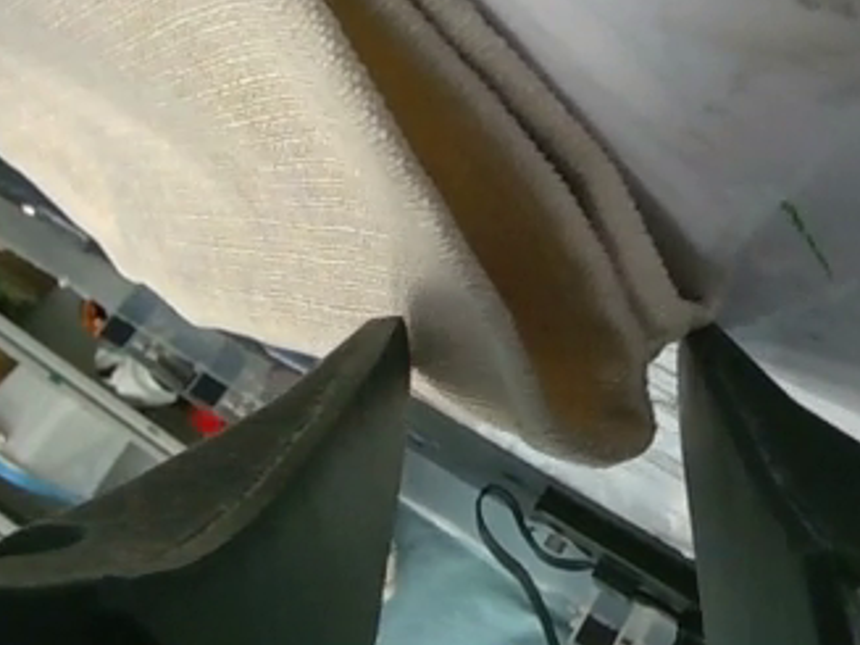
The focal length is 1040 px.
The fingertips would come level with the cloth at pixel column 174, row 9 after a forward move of 0.023 m.
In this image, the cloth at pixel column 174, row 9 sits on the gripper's left.
